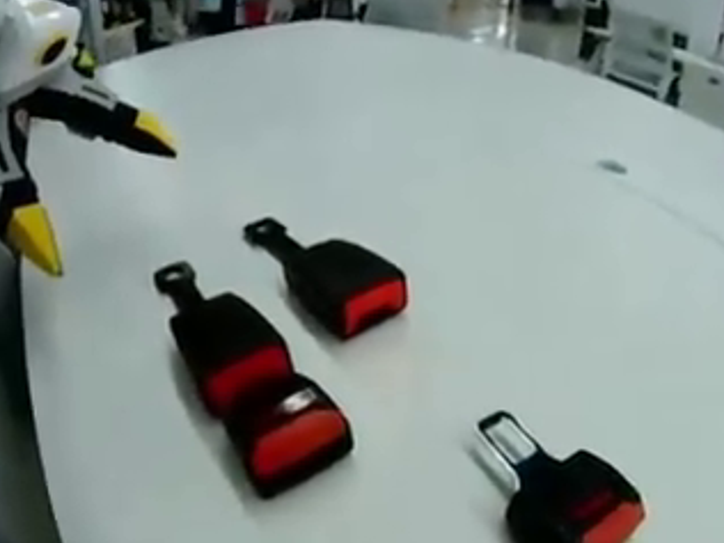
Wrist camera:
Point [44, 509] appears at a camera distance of 197 mm.
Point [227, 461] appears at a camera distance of 219 mm.
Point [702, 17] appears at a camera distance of 2802 mm.
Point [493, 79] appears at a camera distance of 854 mm.
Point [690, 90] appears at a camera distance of 2328 mm.
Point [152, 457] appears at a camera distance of 219 mm.
